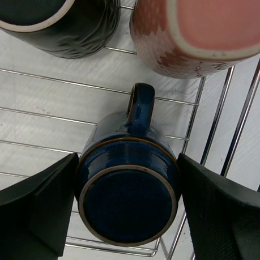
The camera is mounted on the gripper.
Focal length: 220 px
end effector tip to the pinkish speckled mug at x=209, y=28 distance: 94 mm.
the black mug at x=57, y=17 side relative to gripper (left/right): Left.
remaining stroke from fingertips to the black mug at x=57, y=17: 6 mm.
